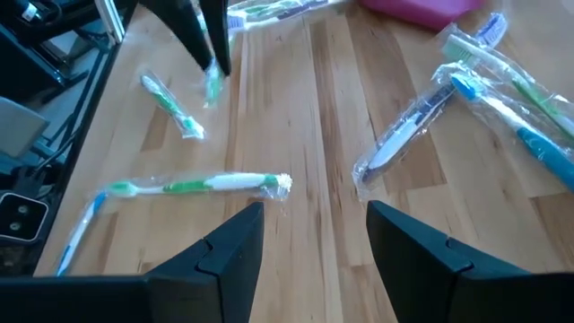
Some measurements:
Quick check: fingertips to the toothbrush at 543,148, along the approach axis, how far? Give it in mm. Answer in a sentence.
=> Along where the gripper points, the separation between its tips and the toothbrush at 543,148 is 87 mm.
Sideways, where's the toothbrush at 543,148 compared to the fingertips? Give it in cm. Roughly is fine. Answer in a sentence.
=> Taken left-right from the claw, the toothbrush at 543,148 is located 16 cm to the right.
